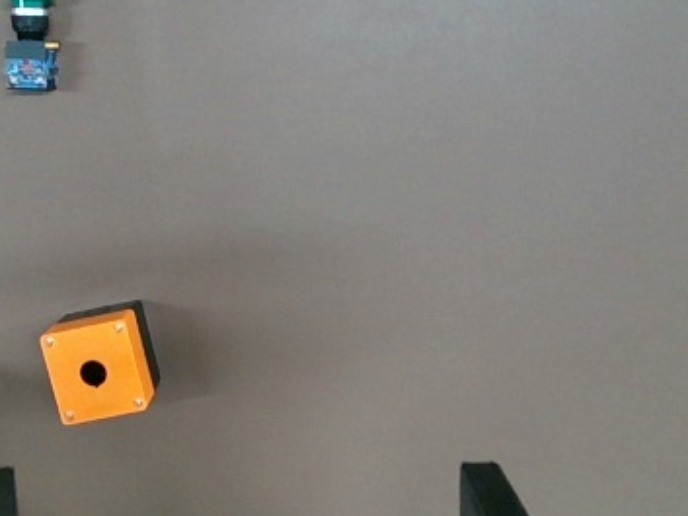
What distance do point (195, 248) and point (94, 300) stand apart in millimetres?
101

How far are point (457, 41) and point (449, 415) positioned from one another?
324 mm

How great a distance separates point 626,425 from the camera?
694 mm

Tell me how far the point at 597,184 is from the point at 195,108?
344mm

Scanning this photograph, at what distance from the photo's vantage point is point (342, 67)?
0.618 meters

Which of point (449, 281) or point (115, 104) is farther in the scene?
point (449, 281)

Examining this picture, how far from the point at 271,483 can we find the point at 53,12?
453 millimetres

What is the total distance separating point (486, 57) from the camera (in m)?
0.622

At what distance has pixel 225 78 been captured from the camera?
0.616 metres

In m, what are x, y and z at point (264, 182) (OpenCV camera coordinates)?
(-0.068, -0.065, 0.635)

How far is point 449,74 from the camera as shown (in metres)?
0.624

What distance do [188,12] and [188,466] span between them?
15.69 inches

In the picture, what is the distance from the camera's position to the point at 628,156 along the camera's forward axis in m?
0.645

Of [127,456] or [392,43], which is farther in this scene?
[127,456]

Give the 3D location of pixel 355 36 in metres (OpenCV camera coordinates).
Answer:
(0.009, -0.183, 0.613)

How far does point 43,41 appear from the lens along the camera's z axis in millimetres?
580

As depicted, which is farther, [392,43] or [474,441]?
[474,441]

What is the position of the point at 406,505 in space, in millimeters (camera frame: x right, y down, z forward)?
(55, 222, 701)

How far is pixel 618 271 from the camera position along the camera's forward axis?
26.19 inches

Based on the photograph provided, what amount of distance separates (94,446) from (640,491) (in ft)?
1.611

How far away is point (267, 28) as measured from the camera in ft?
1.997
